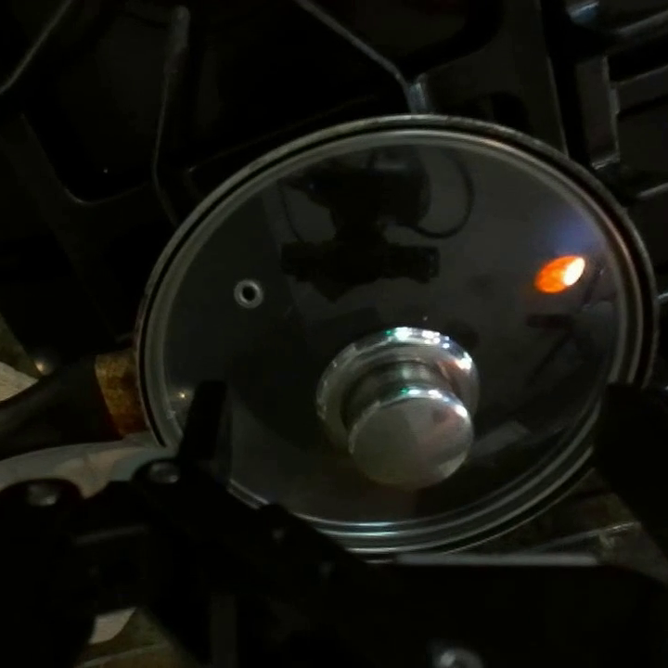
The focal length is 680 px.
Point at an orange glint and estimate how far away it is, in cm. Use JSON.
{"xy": [559, 275], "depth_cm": 24.8}
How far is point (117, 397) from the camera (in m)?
0.27
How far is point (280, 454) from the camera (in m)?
0.29
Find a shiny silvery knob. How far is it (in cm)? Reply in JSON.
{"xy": [399, 383], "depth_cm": 23.3}
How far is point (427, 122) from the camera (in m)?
0.22
